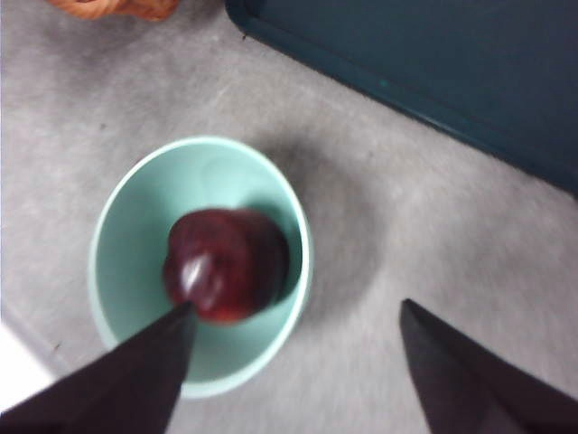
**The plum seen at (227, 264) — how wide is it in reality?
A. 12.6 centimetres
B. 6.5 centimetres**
B. 6.5 centimetres

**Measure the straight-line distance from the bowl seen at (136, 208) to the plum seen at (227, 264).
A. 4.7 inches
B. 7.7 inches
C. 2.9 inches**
C. 2.9 inches

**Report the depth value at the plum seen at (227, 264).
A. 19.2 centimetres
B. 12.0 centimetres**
A. 19.2 centimetres

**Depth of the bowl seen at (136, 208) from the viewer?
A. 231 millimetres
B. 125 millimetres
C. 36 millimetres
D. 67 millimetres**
A. 231 millimetres

